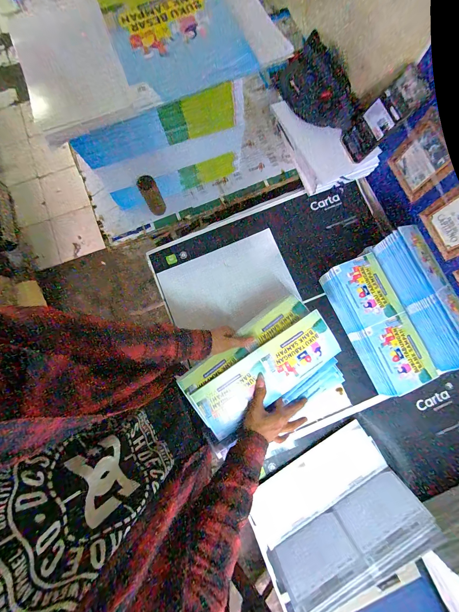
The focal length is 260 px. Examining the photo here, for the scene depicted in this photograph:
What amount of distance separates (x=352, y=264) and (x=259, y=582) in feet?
4.84

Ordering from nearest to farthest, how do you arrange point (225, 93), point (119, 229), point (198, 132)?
1. point (225, 93)
2. point (198, 132)
3. point (119, 229)

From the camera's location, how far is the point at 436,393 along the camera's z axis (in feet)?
2.05

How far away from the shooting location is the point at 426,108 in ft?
1.68

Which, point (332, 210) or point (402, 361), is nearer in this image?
point (402, 361)

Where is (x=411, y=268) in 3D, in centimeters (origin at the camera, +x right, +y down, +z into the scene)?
(42.0, -8.6, 60.3)

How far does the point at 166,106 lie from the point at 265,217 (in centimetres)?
35.5

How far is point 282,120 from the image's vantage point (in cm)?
67.2

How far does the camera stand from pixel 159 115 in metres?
0.46

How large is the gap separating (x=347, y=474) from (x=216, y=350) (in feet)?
1.37

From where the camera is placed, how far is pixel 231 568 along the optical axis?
363 millimetres

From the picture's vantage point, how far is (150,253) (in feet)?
2.25

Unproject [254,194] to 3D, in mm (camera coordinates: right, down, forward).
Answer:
(67, -301, 703)

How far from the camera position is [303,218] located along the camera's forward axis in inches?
28.47

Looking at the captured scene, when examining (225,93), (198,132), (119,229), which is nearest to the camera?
(225,93)

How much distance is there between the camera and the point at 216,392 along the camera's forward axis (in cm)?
51.3

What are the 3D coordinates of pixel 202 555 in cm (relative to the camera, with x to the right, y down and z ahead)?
(-3.5, 32.6, 34.0)

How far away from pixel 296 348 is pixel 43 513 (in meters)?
0.44

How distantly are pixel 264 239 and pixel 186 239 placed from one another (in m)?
0.21

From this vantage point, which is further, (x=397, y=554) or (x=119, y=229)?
(x=119, y=229)

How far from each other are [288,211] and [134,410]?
0.62 meters

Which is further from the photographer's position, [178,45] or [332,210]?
[332,210]

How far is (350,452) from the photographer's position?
1.944 ft
